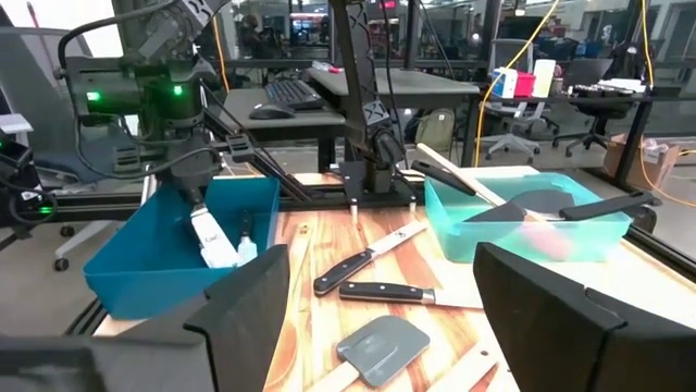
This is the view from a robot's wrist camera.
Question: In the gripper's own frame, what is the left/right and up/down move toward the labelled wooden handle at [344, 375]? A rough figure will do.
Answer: 1 inch to the left, 8 inches down

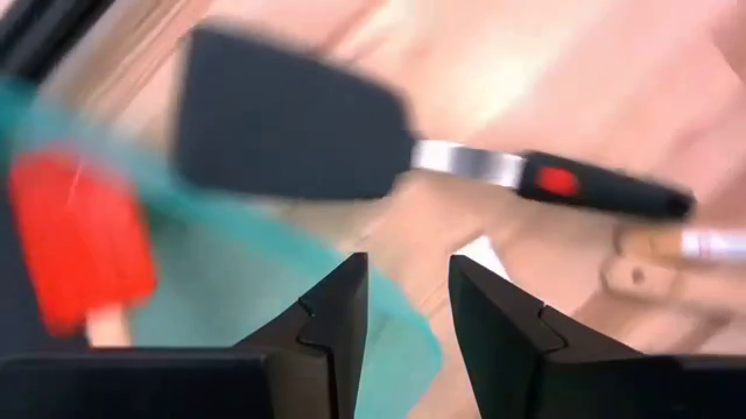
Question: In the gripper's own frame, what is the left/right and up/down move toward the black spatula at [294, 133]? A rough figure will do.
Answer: 2 inches to the left, 1 inch up

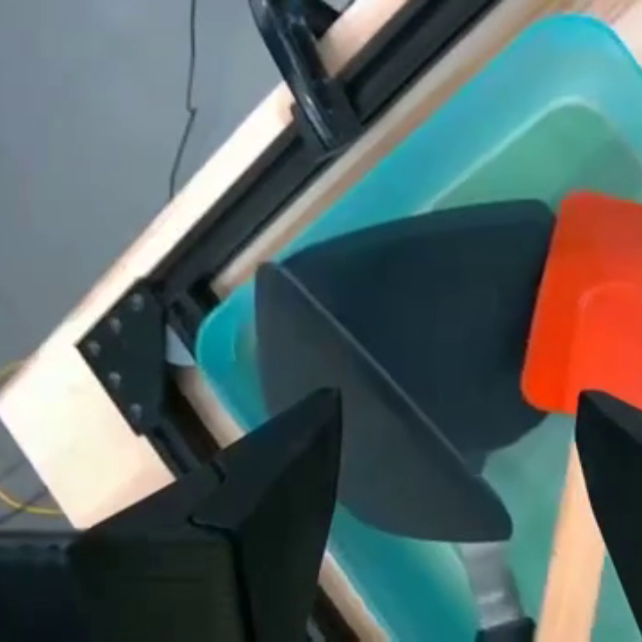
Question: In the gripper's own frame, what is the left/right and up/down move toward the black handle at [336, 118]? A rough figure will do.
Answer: 2 inches to the left, 2 inches up

